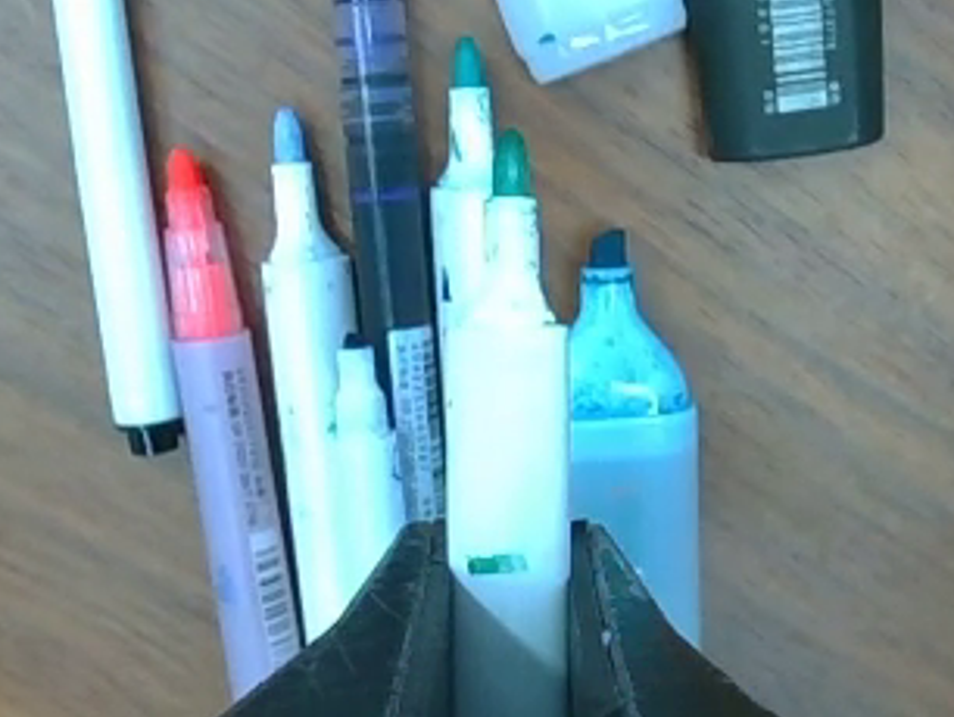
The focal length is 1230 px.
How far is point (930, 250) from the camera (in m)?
0.177
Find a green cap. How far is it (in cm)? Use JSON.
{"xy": [469, 67], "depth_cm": 16.6}
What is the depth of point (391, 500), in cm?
17.4
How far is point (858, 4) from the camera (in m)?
0.158
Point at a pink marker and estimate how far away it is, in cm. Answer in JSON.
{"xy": [210, 341], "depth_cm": 17.1}
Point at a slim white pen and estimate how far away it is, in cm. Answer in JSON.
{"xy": [307, 275], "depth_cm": 16.9}
